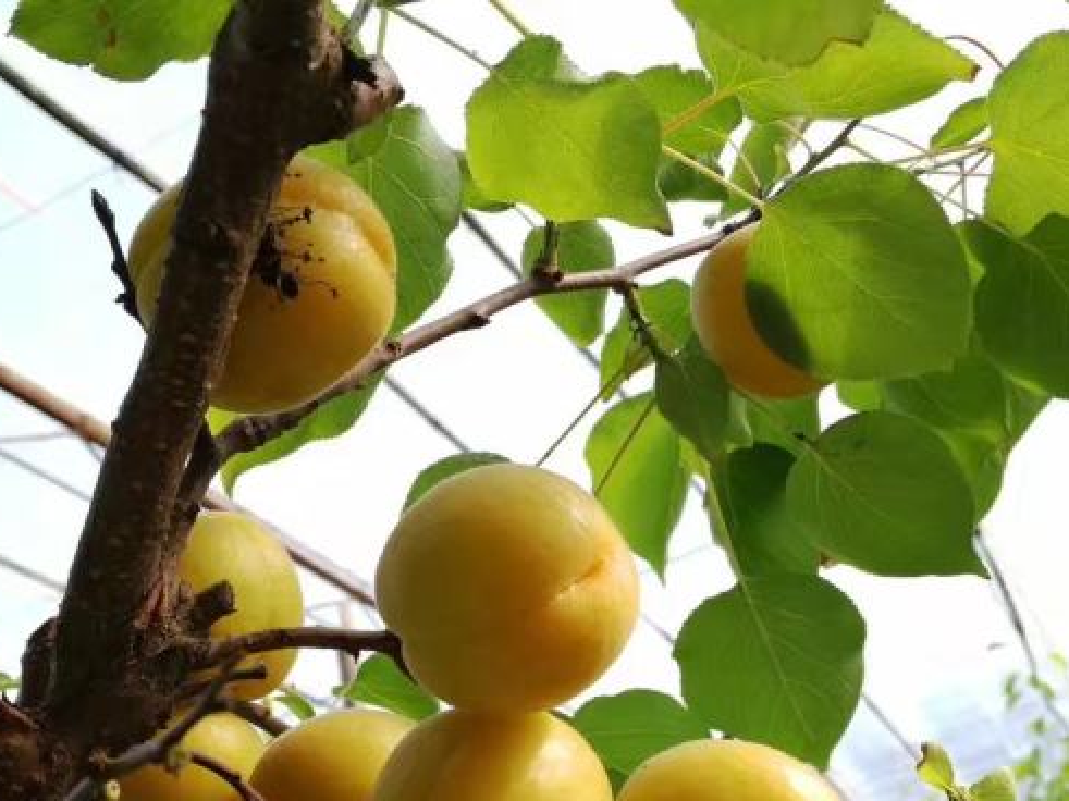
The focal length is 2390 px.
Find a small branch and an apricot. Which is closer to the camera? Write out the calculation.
Small branch: at (467, 323), depth ≈ 49.4 cm
Apricot: at (292, 288), depth ≈ 43.0 cm
Compare the depths: 43.0 < 49.4
Closer: apricot
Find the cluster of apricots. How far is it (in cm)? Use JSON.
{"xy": [504, 671], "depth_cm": 44.7}
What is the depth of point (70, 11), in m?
0.465
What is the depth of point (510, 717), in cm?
46.4
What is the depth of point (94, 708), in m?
0.428
